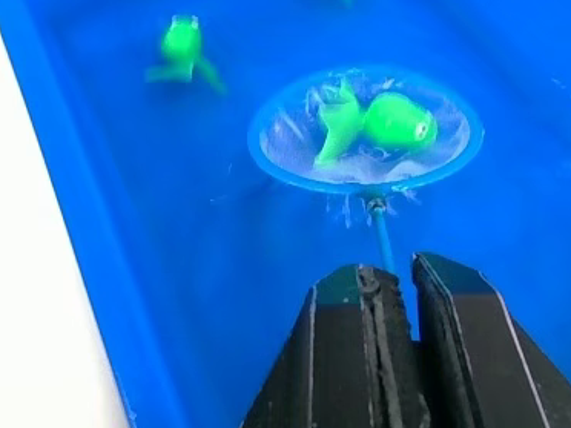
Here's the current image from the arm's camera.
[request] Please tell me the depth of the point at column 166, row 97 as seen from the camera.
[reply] 0.262m
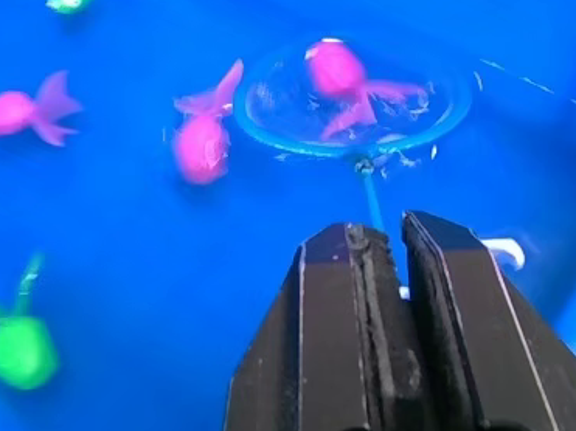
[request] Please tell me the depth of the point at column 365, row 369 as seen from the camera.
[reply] 0.062m
